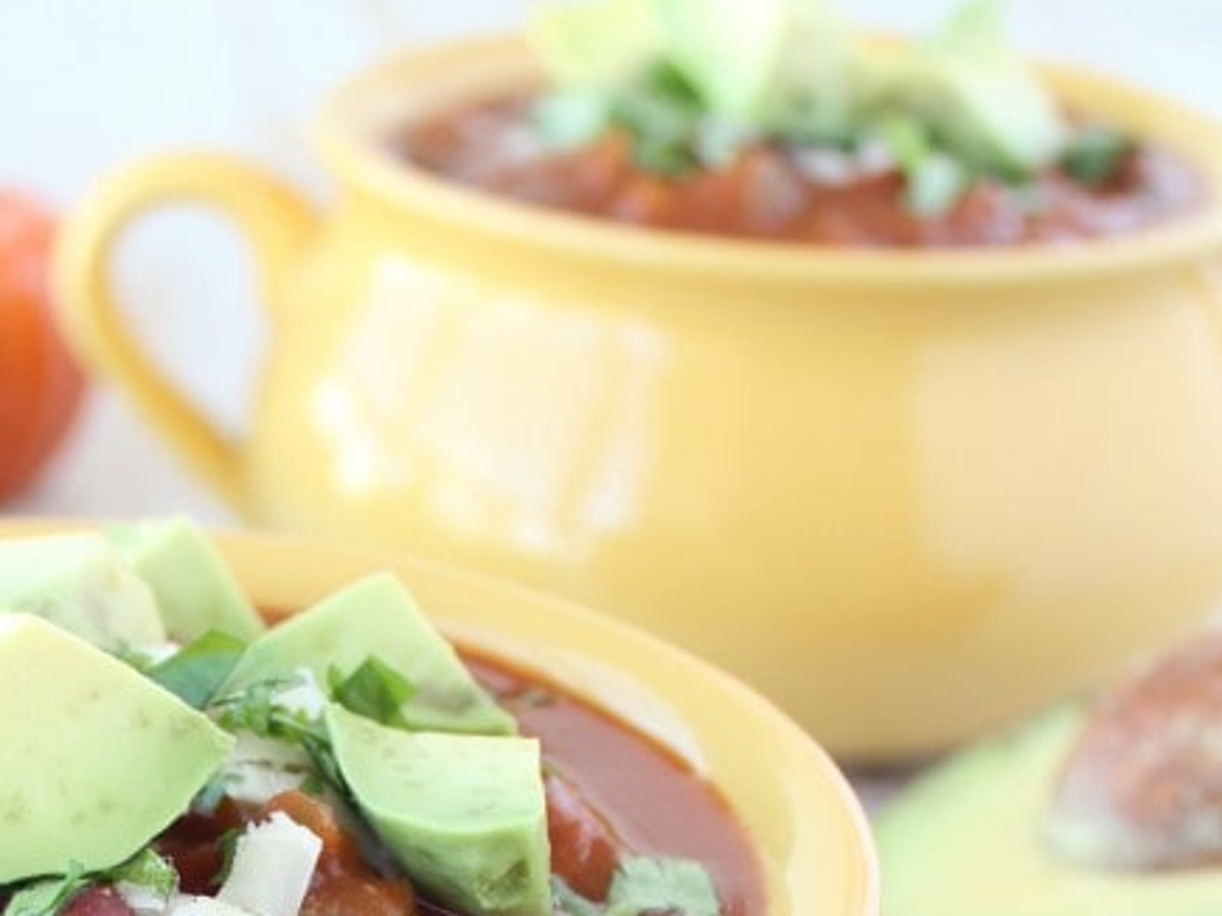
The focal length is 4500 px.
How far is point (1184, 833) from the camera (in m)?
0.442
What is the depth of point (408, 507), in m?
0.499
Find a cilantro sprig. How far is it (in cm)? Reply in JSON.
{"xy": [641, 897], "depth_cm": 33.6}
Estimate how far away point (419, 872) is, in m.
0.331
